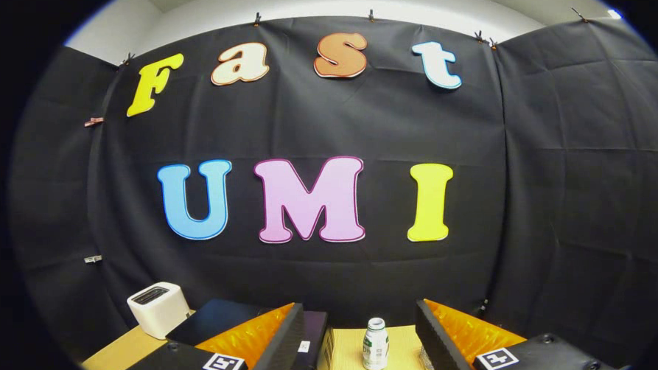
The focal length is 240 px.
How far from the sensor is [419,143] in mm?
793

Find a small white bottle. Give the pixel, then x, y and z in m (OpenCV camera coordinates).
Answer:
[374, 346], at (0.089, 0.408, 0.415)

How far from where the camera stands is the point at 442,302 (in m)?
0.79

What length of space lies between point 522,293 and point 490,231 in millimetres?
346

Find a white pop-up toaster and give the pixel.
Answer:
(158,307)

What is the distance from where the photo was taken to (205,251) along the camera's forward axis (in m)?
0.79

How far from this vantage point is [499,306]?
722 mm

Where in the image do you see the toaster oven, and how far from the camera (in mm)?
(306, 362), 294 mm

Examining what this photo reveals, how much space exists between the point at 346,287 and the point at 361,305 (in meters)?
0.11

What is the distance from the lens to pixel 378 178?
790 millimetres

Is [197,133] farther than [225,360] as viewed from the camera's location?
Yes

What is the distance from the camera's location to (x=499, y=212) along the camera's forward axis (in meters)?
0.80

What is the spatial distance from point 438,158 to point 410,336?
689mm

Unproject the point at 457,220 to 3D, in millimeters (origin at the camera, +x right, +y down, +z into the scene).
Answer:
(470, 143, 792)

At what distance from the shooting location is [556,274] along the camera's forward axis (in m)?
0.51

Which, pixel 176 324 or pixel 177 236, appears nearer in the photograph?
pixel 176 324

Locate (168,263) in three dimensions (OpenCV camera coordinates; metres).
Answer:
(-0.674, 0.340, 0.779)

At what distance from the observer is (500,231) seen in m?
0.80

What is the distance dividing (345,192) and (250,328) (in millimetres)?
692

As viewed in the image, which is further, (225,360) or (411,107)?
(411,107)
